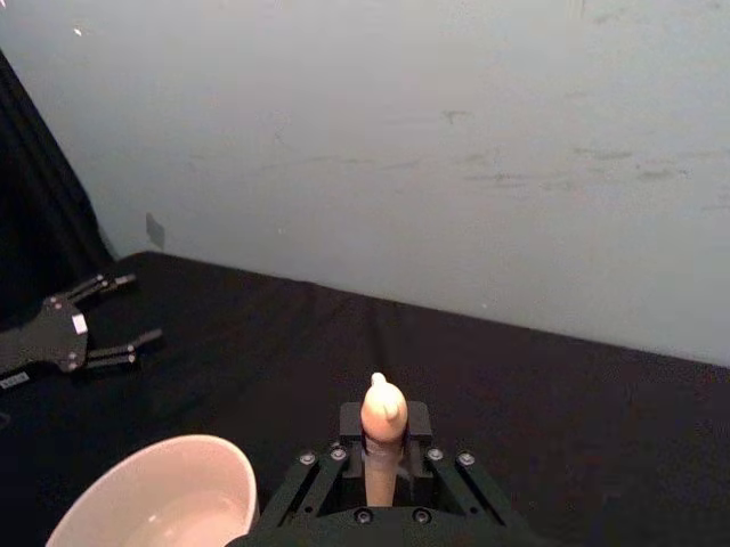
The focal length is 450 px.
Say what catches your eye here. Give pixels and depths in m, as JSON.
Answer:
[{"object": "spoon", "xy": [384, 438], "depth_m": 0.146}]

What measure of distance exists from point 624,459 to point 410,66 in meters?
0.357

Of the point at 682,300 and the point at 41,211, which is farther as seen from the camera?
the point at 41,211

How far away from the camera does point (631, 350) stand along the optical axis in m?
0.406

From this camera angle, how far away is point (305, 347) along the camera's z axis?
50.4 centimetres

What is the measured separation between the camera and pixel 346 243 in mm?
557

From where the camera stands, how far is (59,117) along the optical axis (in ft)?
2.600

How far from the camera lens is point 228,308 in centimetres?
61.3

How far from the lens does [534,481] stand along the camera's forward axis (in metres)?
0.319

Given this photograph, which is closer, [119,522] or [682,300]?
[119,522]

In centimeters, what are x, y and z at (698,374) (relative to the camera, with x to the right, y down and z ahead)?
(27.9, 8.4, 36.9)

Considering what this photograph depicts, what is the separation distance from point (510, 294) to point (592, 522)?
0.731ft

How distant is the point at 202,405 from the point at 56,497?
0.454ft

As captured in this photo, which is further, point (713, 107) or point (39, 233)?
point (39, 233)

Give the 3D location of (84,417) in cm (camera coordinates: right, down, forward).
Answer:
(-29.5, 15.3, 47.4)

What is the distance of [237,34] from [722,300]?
0.522 meters

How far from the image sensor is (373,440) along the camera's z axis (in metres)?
0.148

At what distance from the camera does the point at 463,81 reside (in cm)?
37.7
